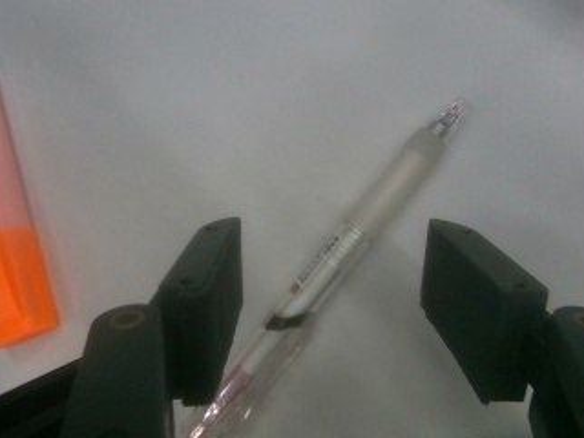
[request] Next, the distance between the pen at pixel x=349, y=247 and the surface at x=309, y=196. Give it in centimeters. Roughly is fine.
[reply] 2 cm
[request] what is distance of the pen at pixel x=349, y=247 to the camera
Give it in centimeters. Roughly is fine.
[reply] 13 cm
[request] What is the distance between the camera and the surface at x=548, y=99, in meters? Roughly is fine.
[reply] 0.13 m
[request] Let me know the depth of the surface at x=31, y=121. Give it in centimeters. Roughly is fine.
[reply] 17 cm
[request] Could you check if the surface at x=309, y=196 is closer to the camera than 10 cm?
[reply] no
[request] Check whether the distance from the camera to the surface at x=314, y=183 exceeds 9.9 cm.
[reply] yes
